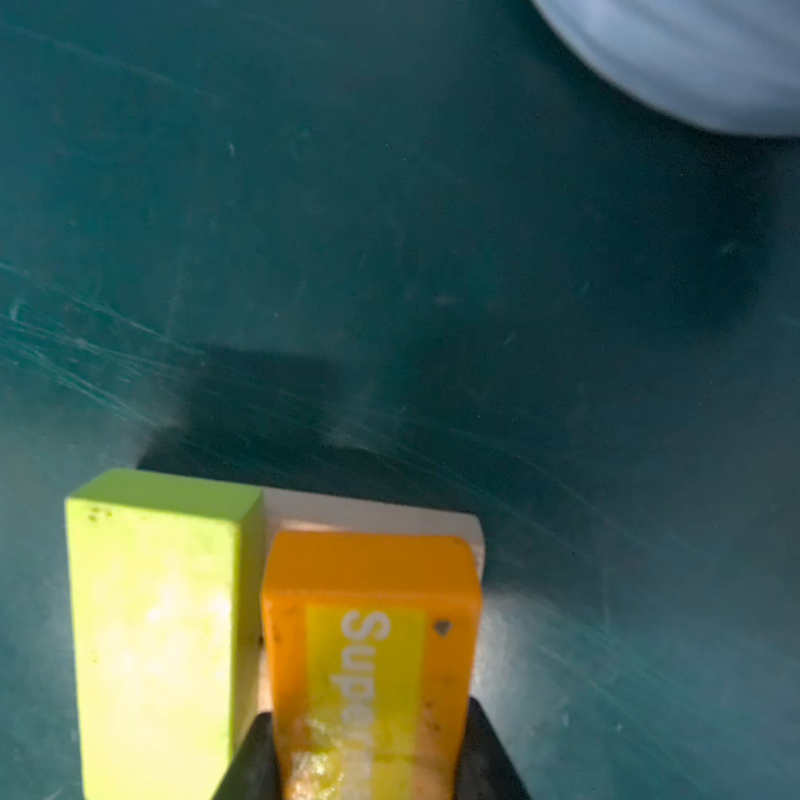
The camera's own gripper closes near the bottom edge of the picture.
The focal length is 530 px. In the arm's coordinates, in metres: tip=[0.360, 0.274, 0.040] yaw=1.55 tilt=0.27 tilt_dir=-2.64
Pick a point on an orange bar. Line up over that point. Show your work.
Orange bar: at (366, 622)
Spot straight below the gripper: (342, 735)
Error right in the image ≈ 0.005 m
Error up in the image ≈ 0.031 m
Image right, in the arm's axes = (cos(yaw), sin(yaw)) = (cos(1.55), sin(1.55)) = (0.021, 1.000)
Image up, in the arm's axes = (-sin(yaw), cos(yaw)) = (-1.000, 0.021)
Move = error right × image right + error up × image up = 0.005 × (0.021, 1.000) + 0.031 × (-1.000, 0.021) = (-0.031, 0.006) m
Target = tip + move = (0.360, 0.274) + (-0.031, 0.006) = (0.329, 0.280) m
Length of the move = √((-0.031)² + 0.006²) = 0.032 m
Lined up before the move (within 0.02 m)? 0.032 ≥ 0.02, so no
